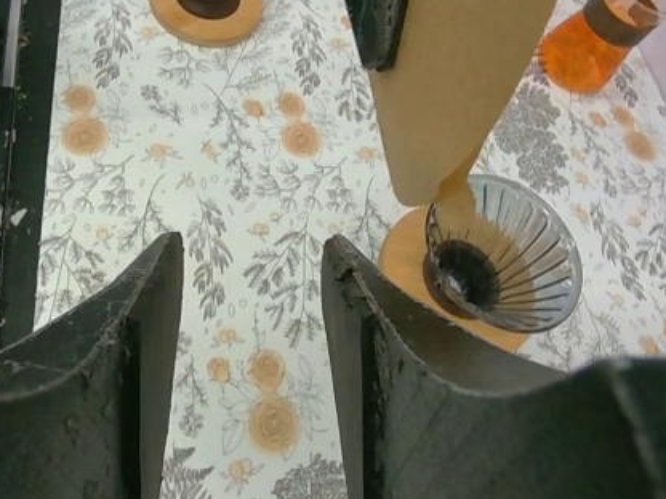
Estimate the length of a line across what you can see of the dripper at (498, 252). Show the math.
Real span ≈ 10.9 cm
Edge pixels: (425, 228), (581, 280)
Span in pixels = √((581 − 425)² + (280 − 228)²) = 164 px
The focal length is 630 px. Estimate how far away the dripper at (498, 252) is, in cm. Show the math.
Distance from the camera = focal length × real span / span in pixels = 630 × 10.9 / 164 = 41.9 cm
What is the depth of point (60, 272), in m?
0.494
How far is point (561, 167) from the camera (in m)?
0.666
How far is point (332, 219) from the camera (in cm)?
57.2
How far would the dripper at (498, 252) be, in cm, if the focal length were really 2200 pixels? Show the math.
Distance from the camera = focal length × real span / span in pixels = 2200 × 10.9 / 164 = 146.2 cm
